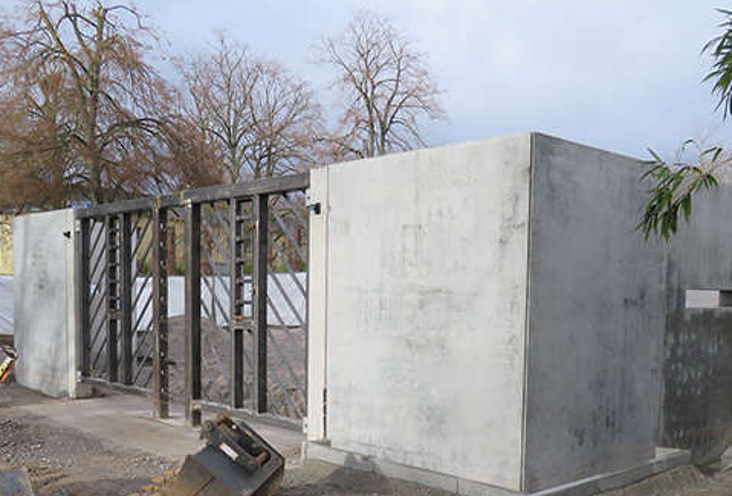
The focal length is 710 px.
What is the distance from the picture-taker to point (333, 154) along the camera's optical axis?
83.9 ft

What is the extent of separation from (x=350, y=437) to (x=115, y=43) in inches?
593

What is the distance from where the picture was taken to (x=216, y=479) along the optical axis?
15.7 feet

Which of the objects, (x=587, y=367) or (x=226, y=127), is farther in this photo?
(x=226, y=127)

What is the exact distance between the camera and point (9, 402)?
33.7 feet

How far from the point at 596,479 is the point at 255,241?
4.12m

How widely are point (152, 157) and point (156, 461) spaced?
1298cm

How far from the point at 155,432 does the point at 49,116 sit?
1198cm

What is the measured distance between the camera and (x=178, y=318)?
18.0 metres

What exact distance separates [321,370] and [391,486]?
135 centimetres

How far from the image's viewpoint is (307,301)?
689 cm

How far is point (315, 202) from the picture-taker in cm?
681

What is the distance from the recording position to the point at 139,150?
60.3 ft

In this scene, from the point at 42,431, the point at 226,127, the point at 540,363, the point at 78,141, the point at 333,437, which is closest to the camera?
the point at 540,363

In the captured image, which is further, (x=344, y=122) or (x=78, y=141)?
(x=344, y=122)

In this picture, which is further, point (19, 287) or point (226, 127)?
point (226, 127)

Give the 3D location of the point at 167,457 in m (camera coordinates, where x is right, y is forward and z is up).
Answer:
(-2.03, 7.00, -2.14)

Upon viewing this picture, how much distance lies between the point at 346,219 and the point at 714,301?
4.19 meters

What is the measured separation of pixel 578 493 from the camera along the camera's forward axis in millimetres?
5574

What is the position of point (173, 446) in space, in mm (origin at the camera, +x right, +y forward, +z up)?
(-2100, 7483, -2163)

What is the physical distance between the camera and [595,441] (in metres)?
5.87

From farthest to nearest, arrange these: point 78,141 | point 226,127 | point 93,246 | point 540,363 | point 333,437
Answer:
point 226,127
point 78,141
point 93,246
point 333,437
point 540,363

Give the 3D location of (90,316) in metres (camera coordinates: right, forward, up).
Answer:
(-4.18, 10.55, -1.05)
